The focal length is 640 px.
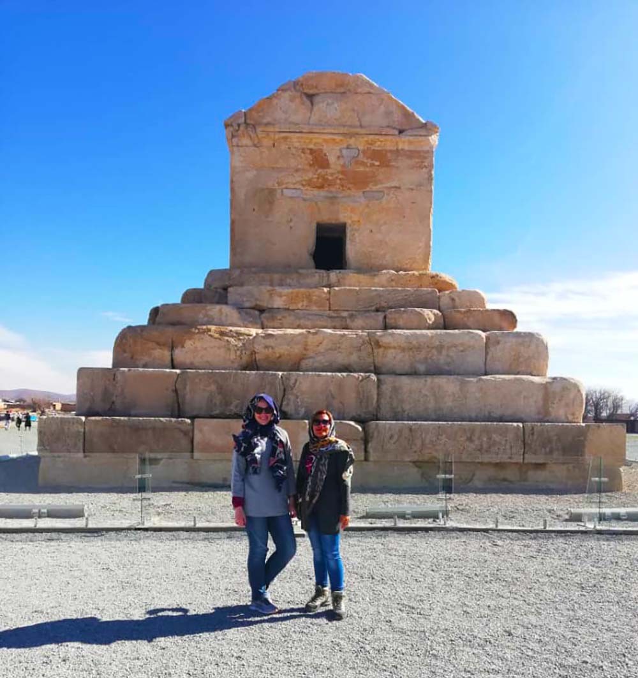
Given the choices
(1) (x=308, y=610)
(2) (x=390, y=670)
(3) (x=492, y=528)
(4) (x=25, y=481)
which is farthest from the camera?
(4) (x=25, y=481)

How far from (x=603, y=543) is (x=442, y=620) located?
8.54 feet

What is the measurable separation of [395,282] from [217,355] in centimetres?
303

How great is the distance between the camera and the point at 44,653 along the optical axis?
3.25m

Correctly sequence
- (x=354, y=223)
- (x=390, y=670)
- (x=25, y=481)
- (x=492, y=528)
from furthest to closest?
(x=354, y=223) > (x=25, y=481) > (x=492, y=528) > (x=390, y=670)

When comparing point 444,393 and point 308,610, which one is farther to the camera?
point 444,393

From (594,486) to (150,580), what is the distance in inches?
187

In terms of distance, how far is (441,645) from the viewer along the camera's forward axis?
3.35m

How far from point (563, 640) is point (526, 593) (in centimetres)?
75

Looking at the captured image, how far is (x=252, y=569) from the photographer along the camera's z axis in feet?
12.9

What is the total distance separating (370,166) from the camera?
10367mm

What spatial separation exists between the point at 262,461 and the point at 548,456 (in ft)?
16.8

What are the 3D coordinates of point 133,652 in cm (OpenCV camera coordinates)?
(-95, 161, 326)

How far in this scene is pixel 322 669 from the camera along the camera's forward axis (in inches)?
121

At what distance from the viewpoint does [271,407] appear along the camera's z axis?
405cm

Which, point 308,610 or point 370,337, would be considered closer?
point 308,610

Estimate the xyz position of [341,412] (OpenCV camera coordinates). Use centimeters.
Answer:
(29, 96, 827)

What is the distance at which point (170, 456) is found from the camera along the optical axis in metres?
6.93

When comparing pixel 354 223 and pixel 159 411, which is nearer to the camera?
pixel 159 411

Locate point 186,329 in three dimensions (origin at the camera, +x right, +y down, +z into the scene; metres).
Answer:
(-1.80, -0.13, 8.66)

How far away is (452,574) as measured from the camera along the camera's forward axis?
4.59 meters

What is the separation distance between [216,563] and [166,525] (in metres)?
1.19

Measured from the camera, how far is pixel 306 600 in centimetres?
407
